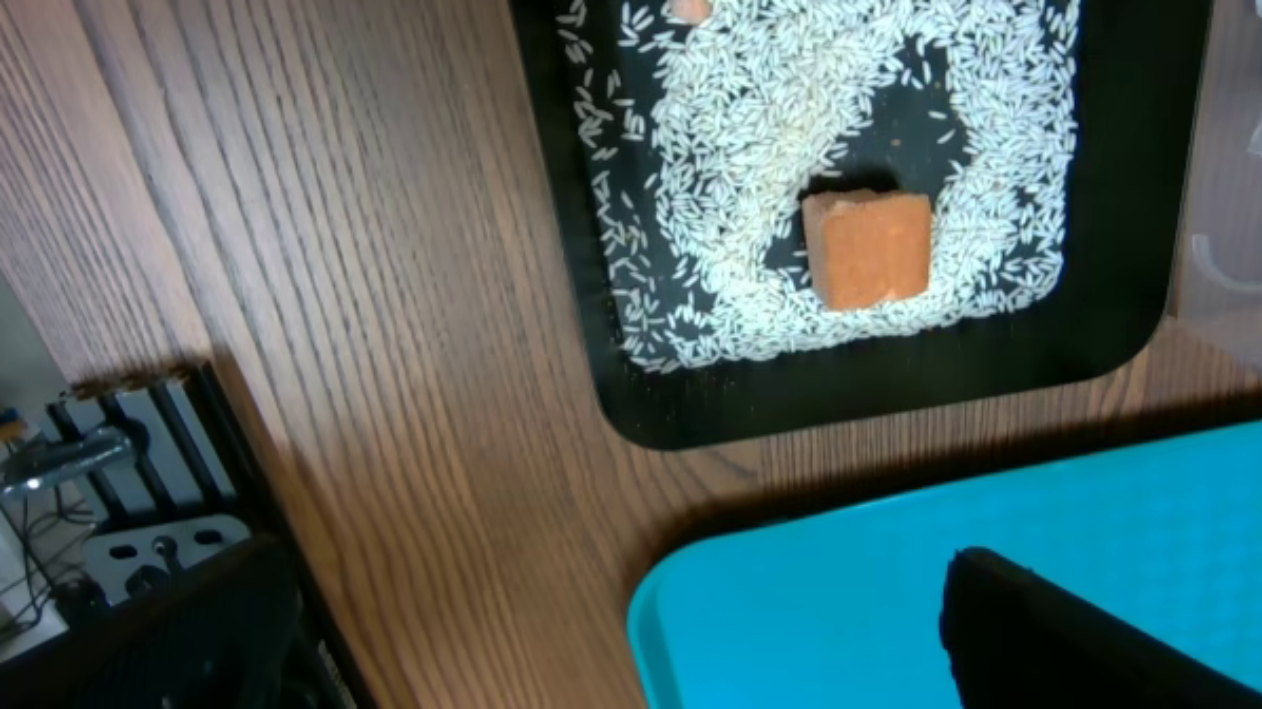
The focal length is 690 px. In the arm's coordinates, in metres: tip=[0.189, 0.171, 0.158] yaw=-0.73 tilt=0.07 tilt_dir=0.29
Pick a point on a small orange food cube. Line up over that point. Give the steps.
Small orange food cube: pixel (868, 231)
Where the gripper would land: (602, 252)
Error right in the picture ≈ 0.086 m
Error up in the picture ≈ 0.014 m
Picture right, in the arm's axes = (cos(yaw), sin(yaw)) = (cos(-0.73), sin(-0.73)) = (0.745, -0.667)
Picture up, in the arm's axes = (-sin(yaw), cos(yaw)) = (0.667, 0.745)
Move = error right × picture right + error up × picture up = 0.086 × (0.745, -0.667) + 0.014 × (0.667, 0.745) = (0.073, -0.047) m
Target = tip + move = (0.189, 0.171) + (0.073, -0.047) = (0.262, 0.124) m
Distance to move = √(0.073² + (-0.047)²) = 0.087 m
Lined up already (within 0.02 m)? 0.087 ≥ 0.02, so no
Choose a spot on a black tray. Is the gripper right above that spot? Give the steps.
Black tray: pixel (1056, 342)
Where the gripper would land: (602, 252)
Error right in the picture ≈ 0.174 m
Error up in the picture ≈ -0.035 m
Picture right, in the arm's axes = (cos(yaw), sin(yaw)) = (cos(-0.73), sin(-0.73)) = (0.745, -0.667)
Picture up, in the arm's axes = (-sin(yaw), cos(yaw)) = (0.667, 0.745)
Move = error right × picture right + error up × picture up = 0.174 × (0.745, -0.667) + (-0.035) × (0.667, 0.745) = (0.106, -0.142) m
Target = tip + move = (0.189, 0.171) + (0.106, -0.142) = (0.295, 0.029) m
Distance to move = √(0.106² + (-0.142)²) = 0.177 m
Lined up (within 0.02 m)? 0.177 ≥ 0.02, so no
